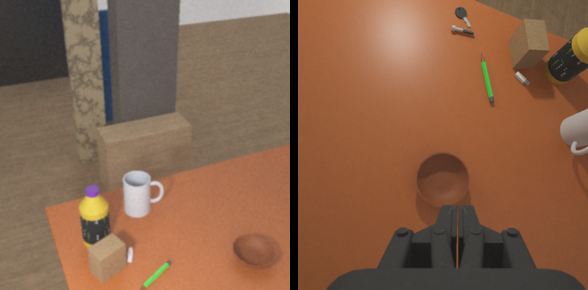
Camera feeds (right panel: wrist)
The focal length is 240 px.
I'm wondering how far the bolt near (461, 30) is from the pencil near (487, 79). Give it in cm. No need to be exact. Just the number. 12
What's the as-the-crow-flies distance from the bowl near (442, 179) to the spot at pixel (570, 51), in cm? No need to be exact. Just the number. 36
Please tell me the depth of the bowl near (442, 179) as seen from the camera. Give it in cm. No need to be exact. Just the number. 45
